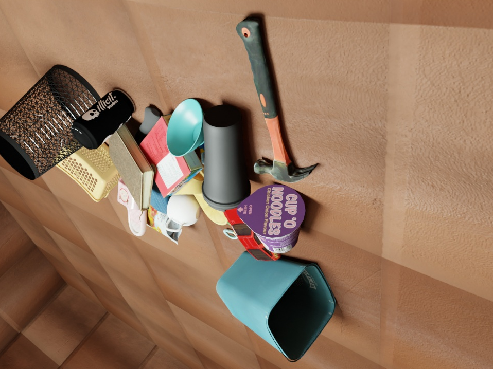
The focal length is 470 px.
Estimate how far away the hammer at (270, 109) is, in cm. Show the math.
Edges: (237, 23), (299, 180)
True span across the view ≈ 29.2 cm
Span in pixels = sqrt((299 - 237)^2 + (180 - 23)^2) = 169 px
Distance from the camera = focal length * true span / span in pixels = 470 * 29.2 / 169 = 81.2 cm
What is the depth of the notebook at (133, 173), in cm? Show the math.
Edges: (109, 137), (149, 205)
True span across the view ≈ 19.8 cm
Span in pixels = sqrt((149 - 109)^2 + (205 - 137)^2) = 79 px
Distance from the camera = focal length * true span / span in pixels = 470 * 19.8 / 79 = 117.8 cm
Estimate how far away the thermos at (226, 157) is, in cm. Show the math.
Edges: (226, 104), (226, 210)
True span across the view ≈ 21.3 cm
Span in pixels = 210 - 104 = 106 px
Distance from the camera = focal length * true span / span in pixels = 470 * 21.3 / 106 = 94.4 cm
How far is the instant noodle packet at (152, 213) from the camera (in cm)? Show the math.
Edges: (116, 195), (178, 243)
True span across the view ≈ 23.2 cm
Span in pixels = sqrt((178 - 116)^2 + (243 - 195)^2) = 78 px
Distance from the camera = focal length * true span / span in pixels = 470 * 23.2 / 78 = 139.8 cm
